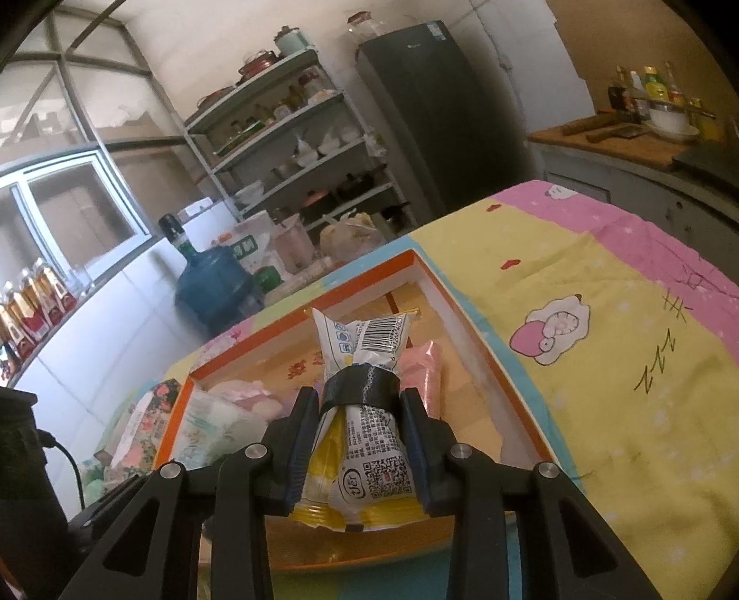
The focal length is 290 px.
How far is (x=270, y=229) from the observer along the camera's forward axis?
125.4cm

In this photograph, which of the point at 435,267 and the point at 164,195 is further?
the point at 164,195

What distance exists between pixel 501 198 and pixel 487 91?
182.3 cm

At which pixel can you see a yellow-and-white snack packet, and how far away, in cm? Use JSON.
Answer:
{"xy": [362, 450], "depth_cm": 9.4}

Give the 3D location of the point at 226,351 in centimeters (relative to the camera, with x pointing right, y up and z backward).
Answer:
(-15.9, -5.5, -29.4)

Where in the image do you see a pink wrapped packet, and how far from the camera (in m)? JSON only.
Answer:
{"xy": [422, 369], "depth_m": 0.167}

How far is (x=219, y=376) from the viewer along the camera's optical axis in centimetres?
30.3

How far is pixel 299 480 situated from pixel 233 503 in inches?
1.03

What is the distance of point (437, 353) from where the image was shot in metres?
0.184

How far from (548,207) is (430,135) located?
4.878ft

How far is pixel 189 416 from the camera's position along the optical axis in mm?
133

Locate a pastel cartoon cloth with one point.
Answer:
[628, 336]

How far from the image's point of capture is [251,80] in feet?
4.351

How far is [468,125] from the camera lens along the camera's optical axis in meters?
1.456

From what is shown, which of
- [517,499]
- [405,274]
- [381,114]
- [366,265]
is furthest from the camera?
[381,114]

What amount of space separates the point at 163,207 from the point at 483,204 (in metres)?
1.707

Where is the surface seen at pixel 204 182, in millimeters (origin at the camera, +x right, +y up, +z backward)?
(-1135, 839, -1694)

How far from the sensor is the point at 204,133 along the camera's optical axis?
5.399 ft

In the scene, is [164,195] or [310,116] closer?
[164,195]

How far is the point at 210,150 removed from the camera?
170.3cm
